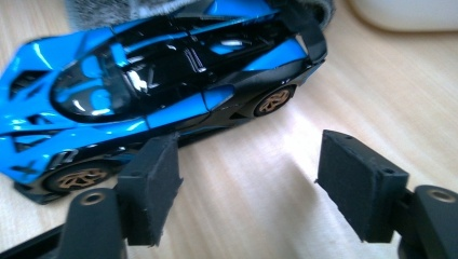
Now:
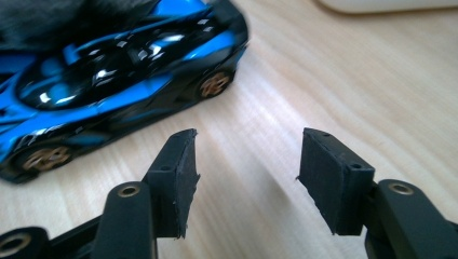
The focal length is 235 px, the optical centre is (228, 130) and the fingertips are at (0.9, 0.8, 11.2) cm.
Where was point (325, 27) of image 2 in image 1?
[364, 45]
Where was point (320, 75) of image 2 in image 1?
[360, 104]
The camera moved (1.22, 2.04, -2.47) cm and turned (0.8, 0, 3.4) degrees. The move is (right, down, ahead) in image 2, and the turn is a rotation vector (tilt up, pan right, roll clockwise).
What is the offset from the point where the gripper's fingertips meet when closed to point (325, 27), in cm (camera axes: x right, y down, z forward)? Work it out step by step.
Same point in image 1: (364, 45)
Lens distortion: small
With the camera's turn undone = (364, 45) rotated by (-0.8, 0, -3.4) degrees = (358, 41)
Shift in x = 358 - 325 = 33 px
Pixels from centre = 358 - 228 = 130 px
Depth = (focal length × move right - pixels from centre × move ahead) / shift = (235 × 1.22 - 130 × (-2.47)) / 33 = (286.7 - (-321.1)) / 33 = 607.8 / 33 = 18.4 cm
Right of the camera = (x - centre x) × depth / focal length = (325 - 228) × 18.4 / 235 = 7.6 cm
Down from the camera = (y - centre y) × depth / focal length = (27 - 130) × 18.4 / 235 = -8.1 cm
Offset = (right, down, depth) - fingertips = (7.6, -8.1, 18.4) - (0.9, 0.8, 11.2) = (6.7, -8.9, 7.2) cm
Between the fingers? no
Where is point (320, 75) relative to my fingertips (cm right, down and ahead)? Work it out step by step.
Same point in image 1: (360, 104)
Lens distortion: small
With the camera's turn undone = (360, 104) rotated by (-0.8, 0, -3.4) degrees = (358, 100)
Shift in x = 358 - 320 = 38 px
Pixels from centre = 358 - 228 = 130 px
Depth = (focal length × move right - pixels from centre × move ahead) / shift = (235 × 1.22 - 130 × (-2.47)) / 38 = (286.7 - (-321.1)) / 38 = 607.8 / 38 = 16.0 cm
Right of the camera = (x - centre x) × depth / focal length = (320 - 228) × 16.0 / 235 = 6.3 cm
Down from the camera = (y - centre y) × depth / focal length = (75 - 130) × 16.0 / 235 = -3.7 cm
Offset = (right, down, depth) - fingertips = (6.3, -3.7, 16.0) - (0.9, 0.8, 11.2) = (5.4, -4.5, 4.8) cm
Between the fingers? no
